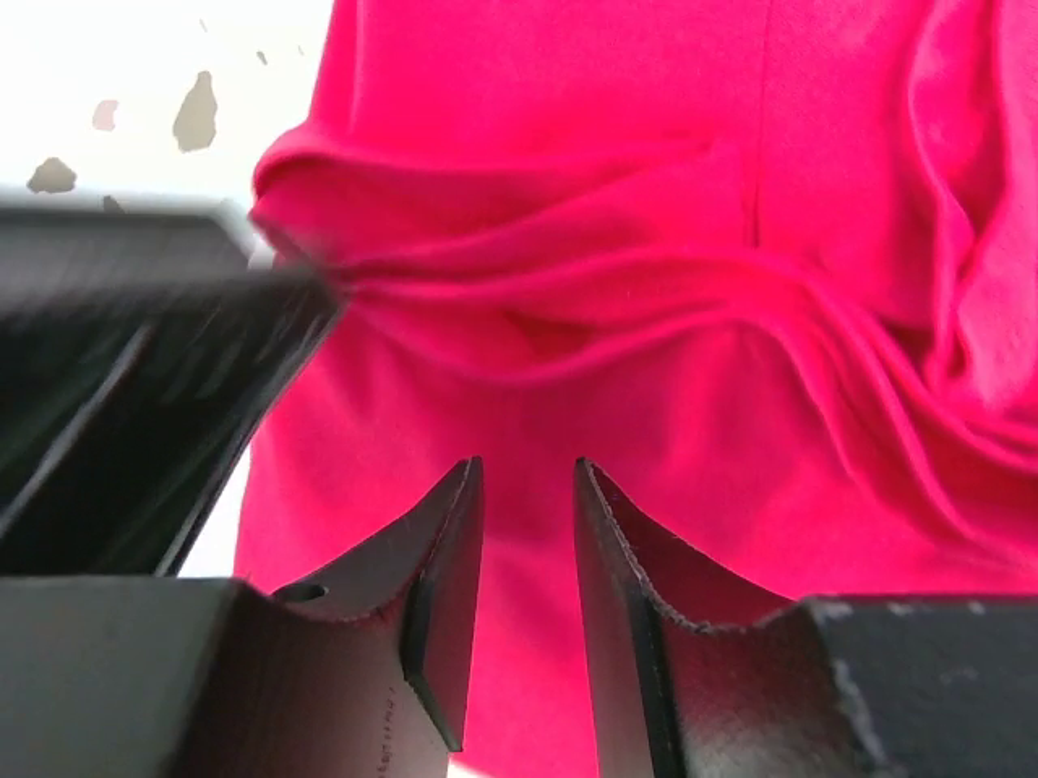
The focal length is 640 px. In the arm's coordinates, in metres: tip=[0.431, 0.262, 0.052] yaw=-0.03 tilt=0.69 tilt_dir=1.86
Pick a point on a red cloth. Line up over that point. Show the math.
Red cloth: at (707, 247)
Spot straight below the gripper: (540, 457)
Gap right in the image ≈ 0.038 m
Gap up in the image ≈ 0.052 m
Image right, in the arm's axes = (cos(yaw), sin(yaw)) = (cos(-0.03), sin(-0.03)) = (1.000, -0.030)
Image up, in the arm's axes = (-sin(yaw), cos(yaw)) = (0.030, 1.000)
Move = gap right × image right + gap up × image up = 0.038 × (1.000, -0.030) + 0.052 × (0.030, 1.000) = (0.040, 0.051) m
New position = tip + move = (0.431, 0.262) + (0.040, 0.051) = (0.471, 0.313) m
Distance to move = √(0.040² + 0.051²) = 0.065 m
Lined up to begin with (within 0.02 m)? 0.065 ≥ 0.02, so no
